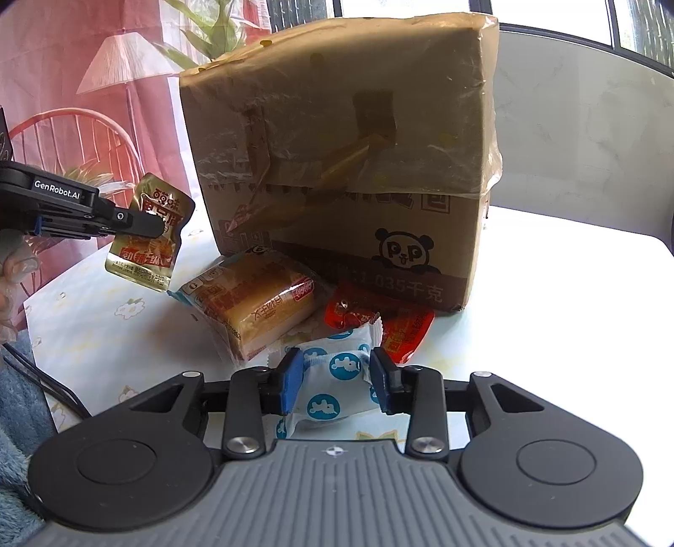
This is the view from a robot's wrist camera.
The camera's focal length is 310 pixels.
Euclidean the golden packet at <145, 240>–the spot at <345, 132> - 0.166 m
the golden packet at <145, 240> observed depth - 0.202 m
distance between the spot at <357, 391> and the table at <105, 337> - 0.285 m
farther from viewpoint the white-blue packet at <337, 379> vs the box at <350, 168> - the box
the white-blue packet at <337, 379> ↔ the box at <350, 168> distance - 0.143 m
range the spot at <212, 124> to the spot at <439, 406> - 0.305 m
